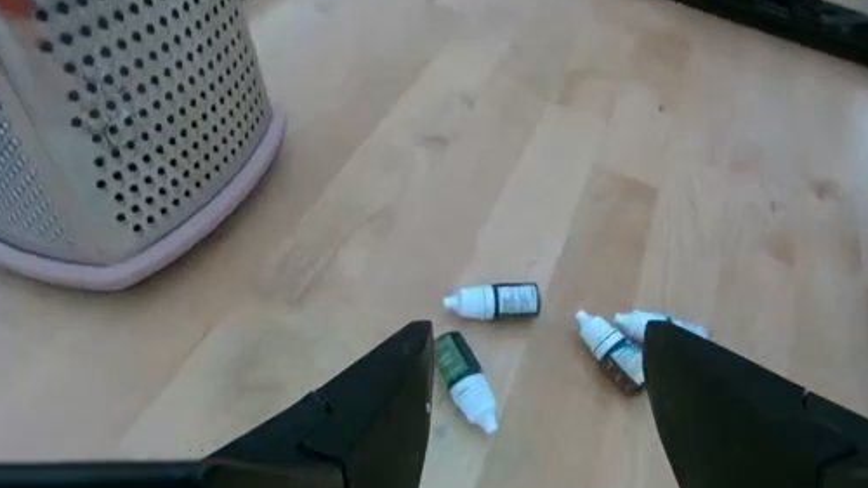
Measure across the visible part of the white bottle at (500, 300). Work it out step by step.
Actual size ≈ 4.7 cm
Opposite edges: (445, 304), (538, 298)
Size in pixels = sqrt((538 - 445)^2 + (304 - 298)^2) = 93 px
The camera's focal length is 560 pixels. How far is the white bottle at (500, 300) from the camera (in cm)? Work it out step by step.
Depth = focal length * actual size / size in pixels = 560 * 4.7 / 93 = 28.3 cm
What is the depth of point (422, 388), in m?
0.091
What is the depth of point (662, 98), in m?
0.447
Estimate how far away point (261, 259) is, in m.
0.292
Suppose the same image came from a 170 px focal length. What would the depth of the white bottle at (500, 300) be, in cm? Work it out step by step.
Depth = focal length * actual size / size in pixels = 170 * 4.7 / 93 = 8.6 cm
